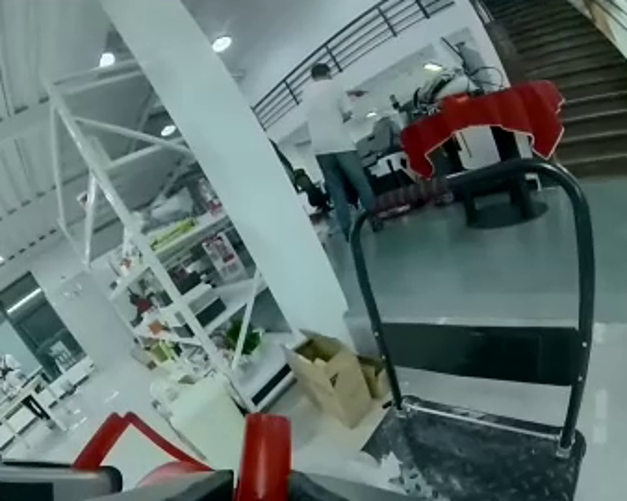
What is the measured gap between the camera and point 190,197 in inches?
53.56

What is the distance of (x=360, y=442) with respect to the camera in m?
0.94

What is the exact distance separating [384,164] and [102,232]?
2.69m

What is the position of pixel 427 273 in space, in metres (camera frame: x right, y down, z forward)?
(0.658, 0.111, 1.615)

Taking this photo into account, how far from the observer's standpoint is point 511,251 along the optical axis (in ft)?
4.65

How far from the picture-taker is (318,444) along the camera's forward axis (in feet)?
3.28

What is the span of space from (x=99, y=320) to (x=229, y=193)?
16.682ft

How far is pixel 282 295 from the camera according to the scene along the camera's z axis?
134.4 centimetres

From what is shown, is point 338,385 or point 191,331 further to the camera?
point 191,331

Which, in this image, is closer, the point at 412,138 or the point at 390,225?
the point at 412,138

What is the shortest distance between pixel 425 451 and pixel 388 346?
1.075 feet

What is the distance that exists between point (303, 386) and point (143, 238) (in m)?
1.03

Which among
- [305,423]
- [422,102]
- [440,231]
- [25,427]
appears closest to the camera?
[305,423]

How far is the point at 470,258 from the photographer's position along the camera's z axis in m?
1.55

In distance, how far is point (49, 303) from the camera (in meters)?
3.85

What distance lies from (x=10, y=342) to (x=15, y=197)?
3139mm

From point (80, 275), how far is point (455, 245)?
19.282 feet

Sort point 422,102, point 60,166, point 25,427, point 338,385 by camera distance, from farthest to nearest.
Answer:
point 25,427
point 422,102
point 60,166
point 338,385

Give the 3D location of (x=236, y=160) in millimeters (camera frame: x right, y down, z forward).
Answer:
(-316, -398, 1208)

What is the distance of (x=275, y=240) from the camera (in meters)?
1.27

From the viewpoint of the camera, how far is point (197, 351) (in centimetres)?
206.8

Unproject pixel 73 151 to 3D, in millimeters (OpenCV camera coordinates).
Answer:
(-1293, -664, 1280)

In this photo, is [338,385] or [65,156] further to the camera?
[65,156]
